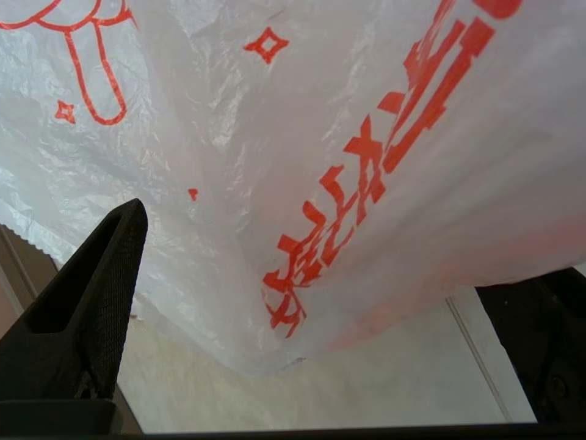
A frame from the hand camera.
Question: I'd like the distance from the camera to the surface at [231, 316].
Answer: 6.5 inches, roughly.

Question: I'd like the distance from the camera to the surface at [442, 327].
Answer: 7.9 inches, roughly.

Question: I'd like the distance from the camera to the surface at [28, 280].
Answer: 13.1 inches, roughly.

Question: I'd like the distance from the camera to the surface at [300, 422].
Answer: 10.2 inches, roughly.

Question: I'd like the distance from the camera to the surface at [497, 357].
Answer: 7.6 inches, roughly.

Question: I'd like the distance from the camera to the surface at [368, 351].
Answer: 8.7 inches, roughly.

